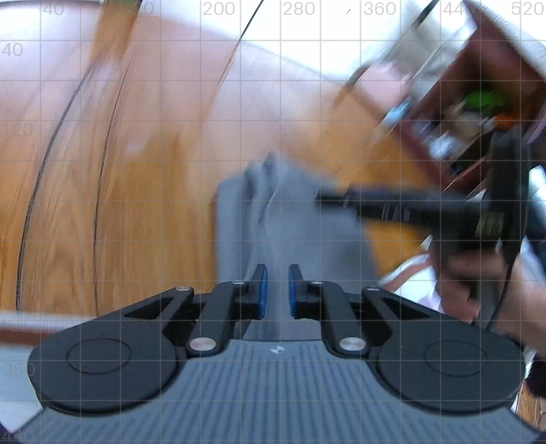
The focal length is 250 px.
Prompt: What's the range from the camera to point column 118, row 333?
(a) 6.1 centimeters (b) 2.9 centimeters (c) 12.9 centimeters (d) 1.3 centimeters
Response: a

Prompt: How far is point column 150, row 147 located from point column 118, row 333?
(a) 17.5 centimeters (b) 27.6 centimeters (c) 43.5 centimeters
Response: b

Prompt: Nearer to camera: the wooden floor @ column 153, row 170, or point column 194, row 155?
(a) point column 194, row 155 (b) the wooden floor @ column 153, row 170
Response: b

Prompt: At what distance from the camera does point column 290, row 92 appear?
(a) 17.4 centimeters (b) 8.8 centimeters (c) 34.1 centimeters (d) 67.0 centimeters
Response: d

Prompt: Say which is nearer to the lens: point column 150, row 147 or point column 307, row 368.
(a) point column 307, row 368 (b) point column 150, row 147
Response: a

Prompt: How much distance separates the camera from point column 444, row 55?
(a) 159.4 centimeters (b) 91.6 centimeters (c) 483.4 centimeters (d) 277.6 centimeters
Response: b

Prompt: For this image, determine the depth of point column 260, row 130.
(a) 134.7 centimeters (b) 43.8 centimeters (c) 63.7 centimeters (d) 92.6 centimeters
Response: b

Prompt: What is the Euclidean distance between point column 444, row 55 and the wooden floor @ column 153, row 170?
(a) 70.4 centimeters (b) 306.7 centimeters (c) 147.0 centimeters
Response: c

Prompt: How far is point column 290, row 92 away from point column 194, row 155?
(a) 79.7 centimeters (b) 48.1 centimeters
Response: b

